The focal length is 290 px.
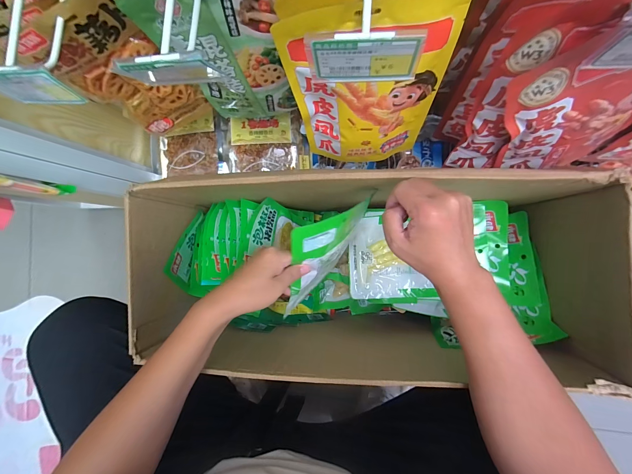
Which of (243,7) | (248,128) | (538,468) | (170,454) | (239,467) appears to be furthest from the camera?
(248,128)

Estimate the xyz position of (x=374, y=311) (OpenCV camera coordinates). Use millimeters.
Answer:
(122, 154, 594)

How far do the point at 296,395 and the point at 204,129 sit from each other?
562mm

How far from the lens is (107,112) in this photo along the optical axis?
21.92 inches

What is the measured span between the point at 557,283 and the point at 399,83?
14.61 inches

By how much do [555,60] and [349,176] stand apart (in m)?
0.196

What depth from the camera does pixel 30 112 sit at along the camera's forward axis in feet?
1.380

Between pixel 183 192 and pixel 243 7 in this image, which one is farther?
pixel 183 192

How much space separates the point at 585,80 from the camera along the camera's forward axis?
24.5cm

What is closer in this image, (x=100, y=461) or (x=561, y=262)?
(x=100, y=461)

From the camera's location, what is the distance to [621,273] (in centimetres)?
30.5

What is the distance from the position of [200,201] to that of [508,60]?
46.7 cm

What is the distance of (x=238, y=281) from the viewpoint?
1.117ft

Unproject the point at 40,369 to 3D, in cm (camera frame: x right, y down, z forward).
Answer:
(-37.5, 18.1, 38.8)

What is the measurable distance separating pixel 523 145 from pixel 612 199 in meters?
0.107

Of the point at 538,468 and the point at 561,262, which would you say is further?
the point at 561,262

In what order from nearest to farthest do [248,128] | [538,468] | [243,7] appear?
[538,468], [243,7], [248,128]

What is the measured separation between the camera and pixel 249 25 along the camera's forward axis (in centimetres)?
31.0

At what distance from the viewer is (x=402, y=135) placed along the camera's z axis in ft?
1.349

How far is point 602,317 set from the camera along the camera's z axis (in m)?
0.335

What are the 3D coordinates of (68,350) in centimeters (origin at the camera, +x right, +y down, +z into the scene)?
(-36.0, 16.5, 41.5)

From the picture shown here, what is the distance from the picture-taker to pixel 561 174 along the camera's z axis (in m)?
0.296

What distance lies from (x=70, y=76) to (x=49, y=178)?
0.282 metres
